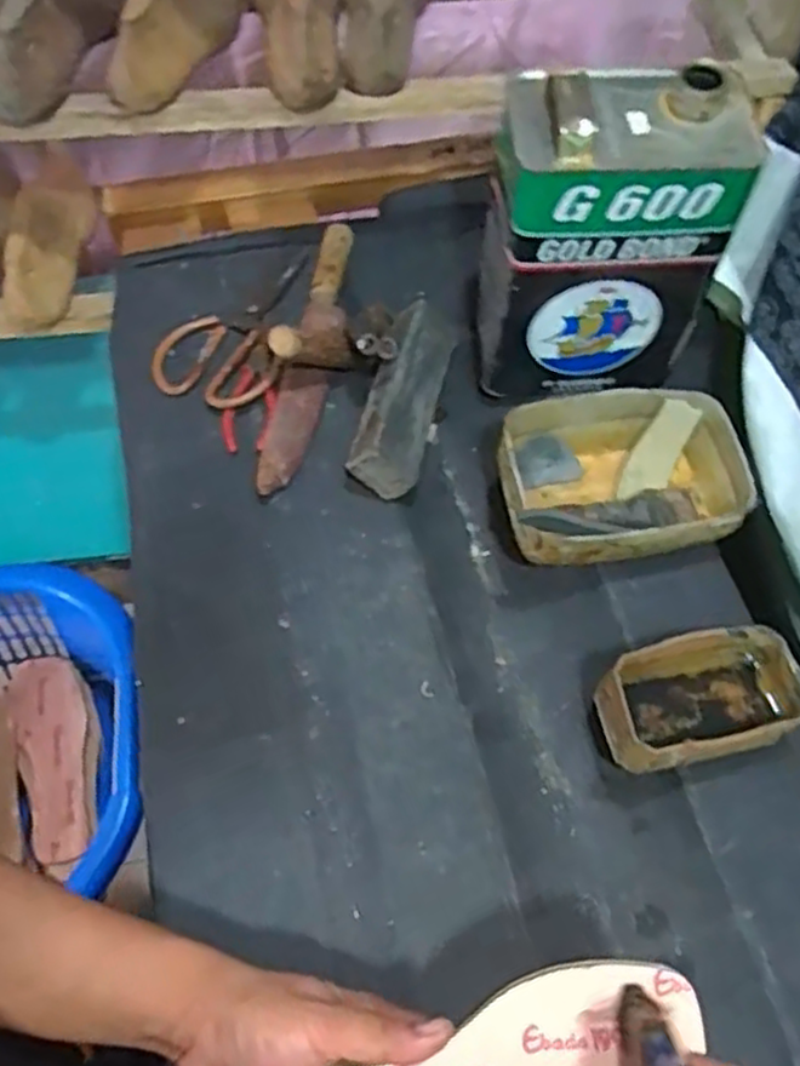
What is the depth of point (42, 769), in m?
0.967
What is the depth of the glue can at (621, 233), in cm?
65.3
